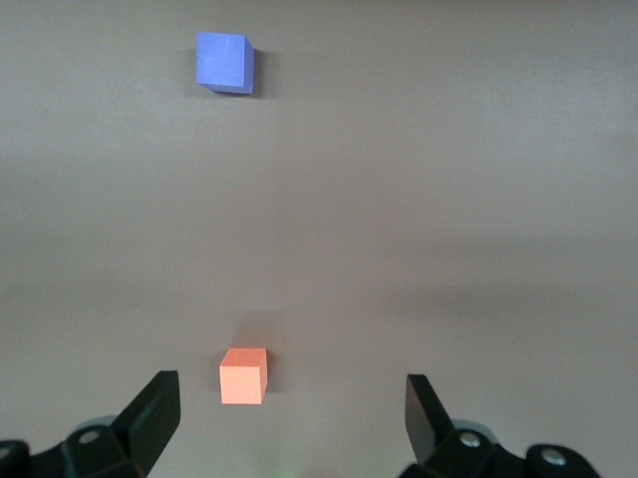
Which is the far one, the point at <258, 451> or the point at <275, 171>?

point at <258, 451>

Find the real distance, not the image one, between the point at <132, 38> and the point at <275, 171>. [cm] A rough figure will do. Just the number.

27

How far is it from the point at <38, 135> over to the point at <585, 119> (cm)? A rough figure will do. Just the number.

79

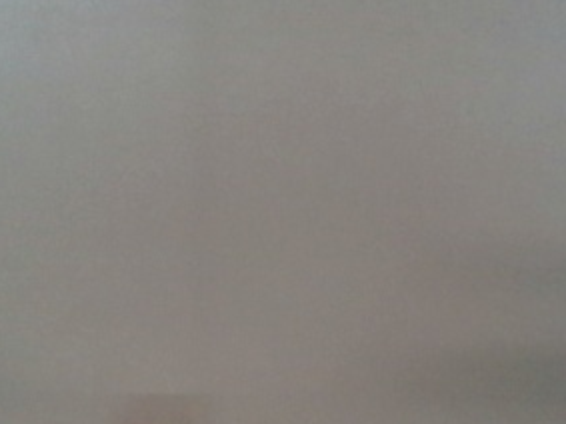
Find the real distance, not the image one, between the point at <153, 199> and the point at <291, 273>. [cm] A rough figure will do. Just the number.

12

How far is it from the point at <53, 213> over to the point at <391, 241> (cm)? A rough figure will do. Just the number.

25

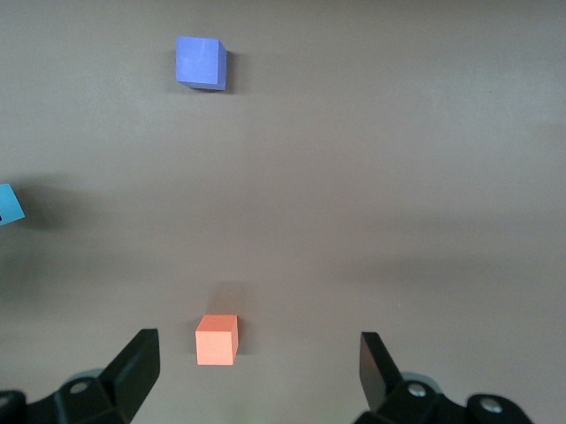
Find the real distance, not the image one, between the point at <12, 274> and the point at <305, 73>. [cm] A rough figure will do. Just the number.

62

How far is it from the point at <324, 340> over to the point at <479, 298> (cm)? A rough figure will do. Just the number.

29

